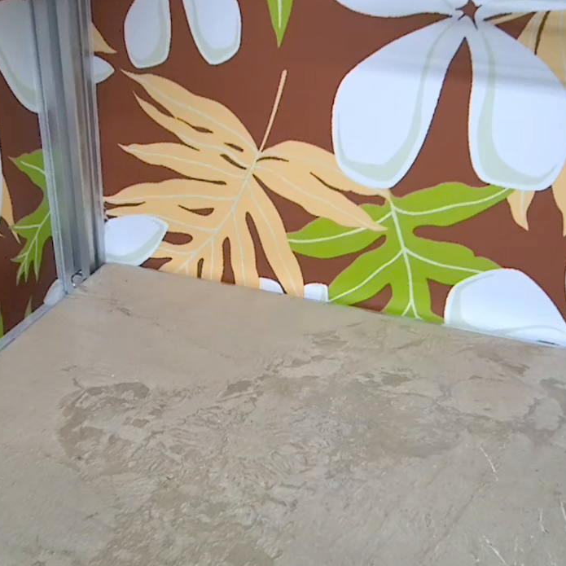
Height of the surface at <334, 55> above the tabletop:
18 centimeters
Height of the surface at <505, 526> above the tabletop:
0 centimeters
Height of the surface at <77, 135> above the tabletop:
10 centimeters
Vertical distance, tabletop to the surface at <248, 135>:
12 centimeters
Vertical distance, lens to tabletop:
22 centimeters
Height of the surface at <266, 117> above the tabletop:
13 centimeters
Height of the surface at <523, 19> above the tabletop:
21 centimeters
